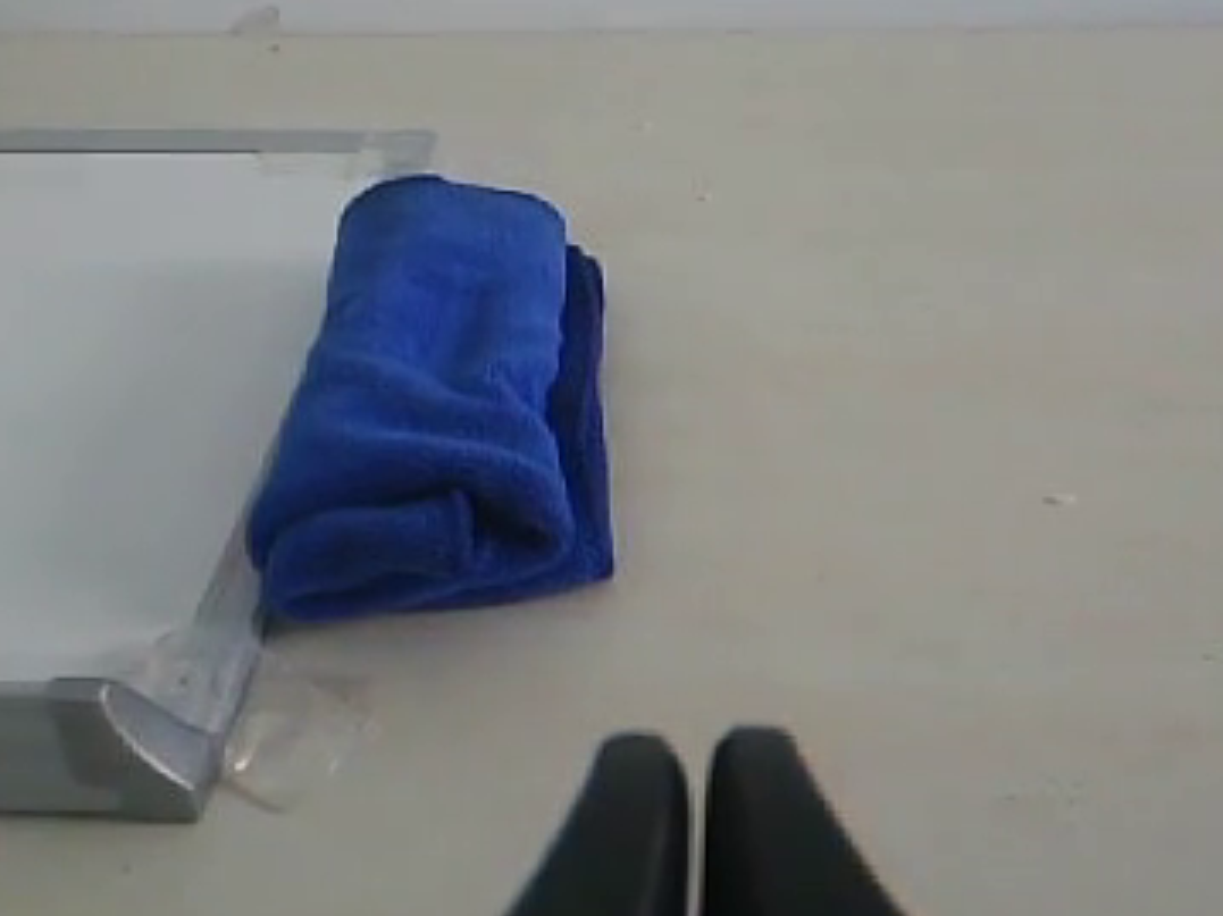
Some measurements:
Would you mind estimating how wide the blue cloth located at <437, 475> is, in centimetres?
Approx. 8.1 centimetres
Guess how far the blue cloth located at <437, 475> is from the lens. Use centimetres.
Approx. 37.9 centimetres
